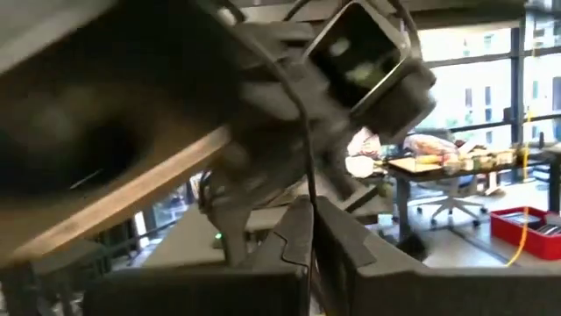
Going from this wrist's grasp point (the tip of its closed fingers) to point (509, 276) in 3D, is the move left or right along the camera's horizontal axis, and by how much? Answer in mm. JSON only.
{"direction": "right", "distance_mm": 17}

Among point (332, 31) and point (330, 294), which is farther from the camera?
point (332, 31)

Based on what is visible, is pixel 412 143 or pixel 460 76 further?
pixel 460 76

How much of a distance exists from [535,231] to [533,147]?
2.093 ft

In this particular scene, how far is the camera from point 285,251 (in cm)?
6.4

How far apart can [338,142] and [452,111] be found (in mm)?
4066

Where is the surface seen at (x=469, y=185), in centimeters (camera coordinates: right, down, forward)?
(193.3, 28.4, 296.1)

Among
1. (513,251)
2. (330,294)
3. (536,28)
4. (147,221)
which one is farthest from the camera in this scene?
(536,28)

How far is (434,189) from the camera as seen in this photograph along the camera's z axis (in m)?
3.144

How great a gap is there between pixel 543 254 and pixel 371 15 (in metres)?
2.787

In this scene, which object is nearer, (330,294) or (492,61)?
(330,294)

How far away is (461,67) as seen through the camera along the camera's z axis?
11.447 feet

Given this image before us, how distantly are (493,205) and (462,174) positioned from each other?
1468 mm

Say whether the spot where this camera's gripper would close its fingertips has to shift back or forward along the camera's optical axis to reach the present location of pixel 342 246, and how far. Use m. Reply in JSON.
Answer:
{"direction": "back", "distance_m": 0.041}

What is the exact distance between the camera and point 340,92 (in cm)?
14.7

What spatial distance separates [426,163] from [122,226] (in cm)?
274.9

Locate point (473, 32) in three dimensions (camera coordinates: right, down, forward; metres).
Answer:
(2.301, -1.550, 3.434)

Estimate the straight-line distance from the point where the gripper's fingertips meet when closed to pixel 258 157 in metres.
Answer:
0.031

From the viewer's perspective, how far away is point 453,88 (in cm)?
352.9

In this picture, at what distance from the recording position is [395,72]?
13.9 centimetres

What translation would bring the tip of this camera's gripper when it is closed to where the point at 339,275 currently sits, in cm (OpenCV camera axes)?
(0.3, 1.0, -3.9)

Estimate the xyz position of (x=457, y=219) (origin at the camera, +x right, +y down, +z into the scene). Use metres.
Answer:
(1.771, 0.623, 2.907)

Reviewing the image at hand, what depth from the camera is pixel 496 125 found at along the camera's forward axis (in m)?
3.587

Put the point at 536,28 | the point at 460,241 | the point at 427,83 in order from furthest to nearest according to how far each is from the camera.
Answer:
1. the point at 536,28
2. the point at 460,241
3. the point at 427,83

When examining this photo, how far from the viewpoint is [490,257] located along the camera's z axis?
2.197 m

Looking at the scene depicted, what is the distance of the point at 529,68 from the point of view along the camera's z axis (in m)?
3.503

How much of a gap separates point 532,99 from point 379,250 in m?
4.734
